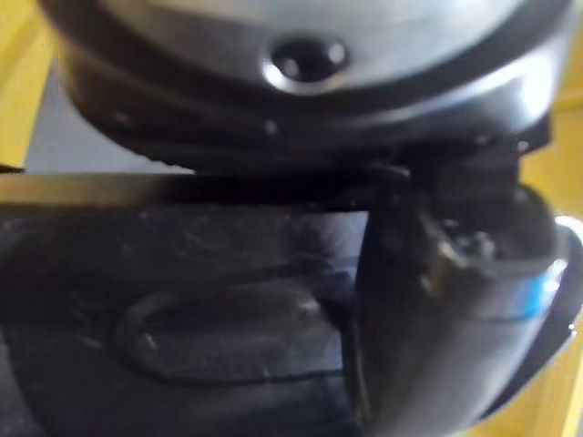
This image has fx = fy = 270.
the spot at pixel (482, 340) vs the spot at pixel (541, 352) nearer: spot at pixel (482, 340)
closest to lens, the spot at pixel (149, 127) or the spot at pixel (147, 374): spot at pixel (149, 127)
depth to the spot at pixel (167, 161) (cm): 6.5
the spot at pixel (117, 253) distance from viewpoint (cm): 7.0
the spot at pixel (222, 241) depth from viewpoint (cm): 7.0
distance the spot at pixel (482, 340) to the spot at pixel (147, 374) (cm): 8.9
